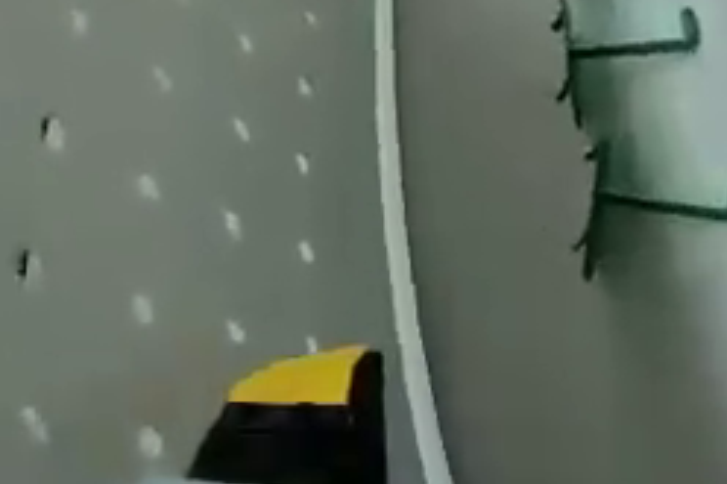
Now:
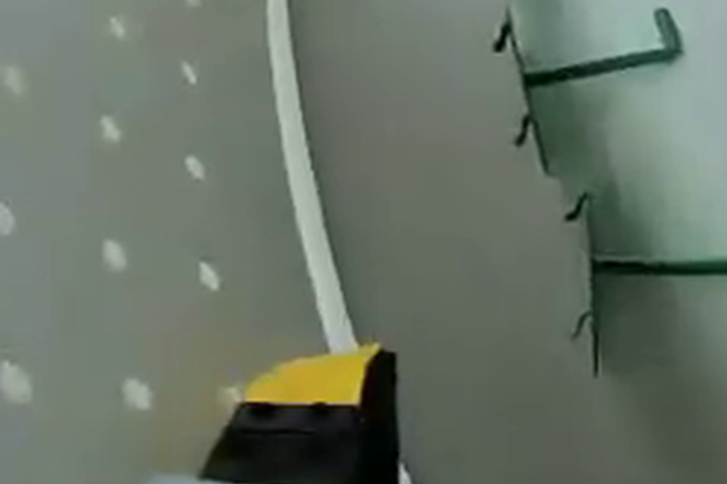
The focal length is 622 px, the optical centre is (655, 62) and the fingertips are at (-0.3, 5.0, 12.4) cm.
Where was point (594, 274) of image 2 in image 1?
[598, 203]
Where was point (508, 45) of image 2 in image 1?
[563, 27]
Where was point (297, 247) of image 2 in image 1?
[379, 220]
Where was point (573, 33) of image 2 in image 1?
[617, 23]
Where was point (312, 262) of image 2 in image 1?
[388, 232]
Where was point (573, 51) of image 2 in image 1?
[613, 35]
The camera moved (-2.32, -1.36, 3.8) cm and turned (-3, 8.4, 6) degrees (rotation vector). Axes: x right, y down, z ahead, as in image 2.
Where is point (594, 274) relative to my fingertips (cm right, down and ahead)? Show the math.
In image 1: (598, 203)
Lens distortion: small
Corrected for the turn = (598, 203) rotated by (3, -8.4, -6) degrees = (519, 182)
Disparity in y = 182 - 274 = -92 px
Pixels from centre = 182 - 62 = 120 px
Depth = (focal length × move down - pixels from centre × move ahead) / disparity = (622 × (-1.36) - 120 × 3.8) / (-92) = (-845.92 - 456) / (-92) = -1301.92 / (-92) = 14.2 cm
Right of the camera ≈ -1.4 cm
Down from the camera ≈ 5.0 cm
Offset = (right, down, depth) - fingertips = (-1.4, 5.0, 14.2) - (-0.3, 5.0, 12.4) = (-1.1, 0.0, 1.8) cm
Between the fingers? no
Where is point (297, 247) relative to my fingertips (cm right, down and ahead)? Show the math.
In image 1: (379, 220)
Lens distortion: too large to triangulate
Depth by eye ≈ 13.9 cm
Right of the camera ≈ -9.4 cm
Down from the camera ≈ 4.9 cm
Offset = (right, down, depth) - fingertips = (-9.4, 4.9, 13.9) - (-0.3, 5.0, 12.4) = (-9.1, -0.1, 1.5) cm
Between the fingers? no
